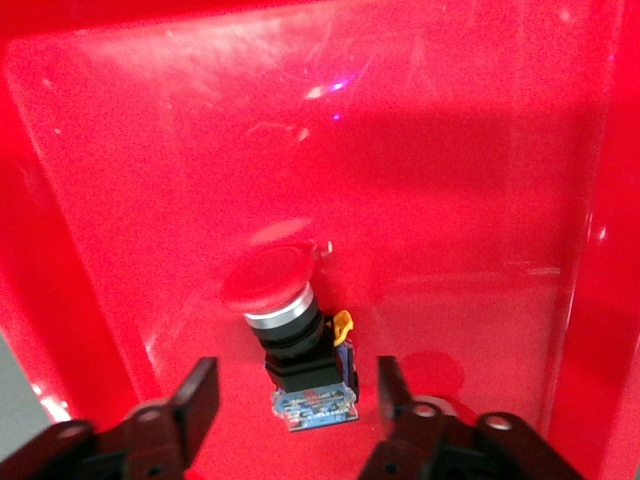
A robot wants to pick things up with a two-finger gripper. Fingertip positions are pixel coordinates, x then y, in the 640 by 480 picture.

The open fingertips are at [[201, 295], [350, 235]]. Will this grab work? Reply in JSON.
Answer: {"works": true}

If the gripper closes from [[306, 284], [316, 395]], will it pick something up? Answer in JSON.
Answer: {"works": false, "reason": "finger_hits_object"}

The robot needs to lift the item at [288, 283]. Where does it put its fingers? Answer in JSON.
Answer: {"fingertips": [[251, 343], [373, 309]]}

